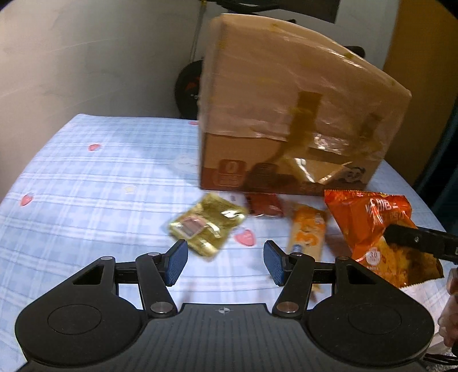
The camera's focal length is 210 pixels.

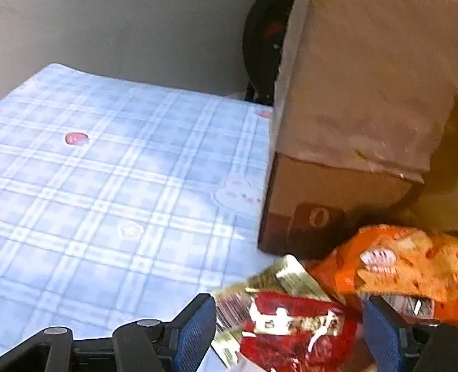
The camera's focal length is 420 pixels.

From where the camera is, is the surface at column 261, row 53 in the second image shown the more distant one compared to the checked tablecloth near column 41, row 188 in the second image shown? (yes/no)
Yes.
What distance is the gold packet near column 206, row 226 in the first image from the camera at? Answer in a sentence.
Seen from the camera, the gold packet near column 206, row 226 in the first image lies at a depth of 239 mm.
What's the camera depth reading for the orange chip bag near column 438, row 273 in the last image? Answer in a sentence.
The orange chip bag near column 438, row 273 in the last image sits 193 mm from the camera.
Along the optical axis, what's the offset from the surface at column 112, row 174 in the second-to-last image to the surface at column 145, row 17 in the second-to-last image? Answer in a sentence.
The range offset of the surface at column 145, row 17 in the second-to-last image beyond the surface at column 112, row 174 in the second-to-last image is 531 mm.
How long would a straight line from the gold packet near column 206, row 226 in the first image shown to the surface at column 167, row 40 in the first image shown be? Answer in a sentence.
The distance separating the gold packet near column 206, row 226 in the first image shown and the surface at column 167, row 40 in the first image shown is roughly 1330 mm.
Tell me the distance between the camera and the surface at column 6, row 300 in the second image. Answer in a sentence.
From where the picture was taken, the surface at column 6, row 300 in the second image is about 250 mm away.
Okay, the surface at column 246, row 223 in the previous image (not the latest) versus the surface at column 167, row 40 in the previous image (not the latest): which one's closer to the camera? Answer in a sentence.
Comparing the surface at column 246, row 223 in the previous image (not the latest) and the surface at column 167, row 40 in the previous image (not the latest), the smaller distance from the camera belongs to the surface at column 246, row 223 in the previous image (not the latest).
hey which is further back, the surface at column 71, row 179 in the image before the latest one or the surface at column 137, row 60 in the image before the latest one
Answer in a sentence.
When the surface at column 71, row 179 in the image before the latest one and the surface at column 137, row 60 in the image before the latest one are compared by camera distance, the farther is the surface at column 137, row 60 in the image before the latest one.
